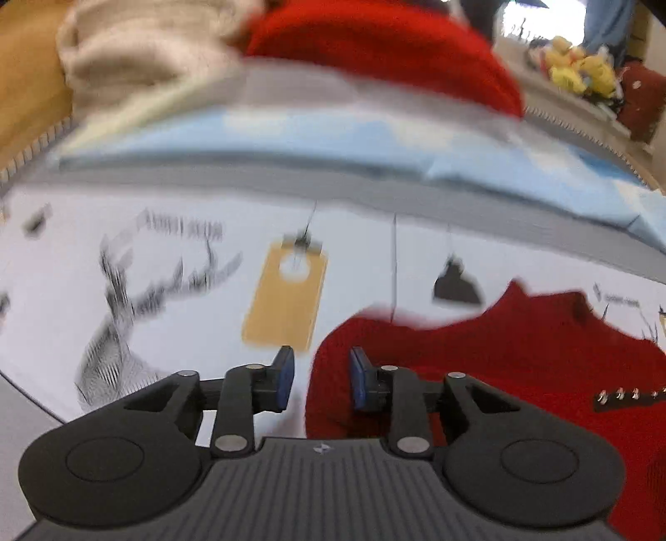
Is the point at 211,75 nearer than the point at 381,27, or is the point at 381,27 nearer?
the point at 381,27

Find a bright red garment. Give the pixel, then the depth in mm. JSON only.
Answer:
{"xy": [375, 50], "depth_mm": 418}

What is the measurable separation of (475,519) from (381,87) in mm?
592

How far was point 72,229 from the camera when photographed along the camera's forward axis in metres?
0.316

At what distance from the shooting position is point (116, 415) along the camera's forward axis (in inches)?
2.36

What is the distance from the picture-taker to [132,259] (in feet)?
0.941

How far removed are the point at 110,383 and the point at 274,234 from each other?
217 millimetres

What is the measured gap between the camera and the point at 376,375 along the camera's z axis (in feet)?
0.352

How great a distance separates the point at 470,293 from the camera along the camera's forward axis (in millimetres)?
283

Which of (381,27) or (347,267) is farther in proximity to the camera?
(381,27)

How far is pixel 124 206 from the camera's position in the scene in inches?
13.64

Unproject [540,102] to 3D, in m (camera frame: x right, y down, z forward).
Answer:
(0.762, -0.625, 0.758)

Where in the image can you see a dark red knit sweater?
(500, 358)

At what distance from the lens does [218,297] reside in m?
0.263

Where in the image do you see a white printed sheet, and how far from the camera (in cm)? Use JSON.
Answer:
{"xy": [187, 291], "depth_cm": 26.5}

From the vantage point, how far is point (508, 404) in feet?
0.240

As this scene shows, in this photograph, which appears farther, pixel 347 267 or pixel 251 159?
pixel 251 159

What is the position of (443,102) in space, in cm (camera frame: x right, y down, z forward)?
(21.9, -32.6, 47.4)

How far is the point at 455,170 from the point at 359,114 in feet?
0.664

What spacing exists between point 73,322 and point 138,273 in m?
0.090
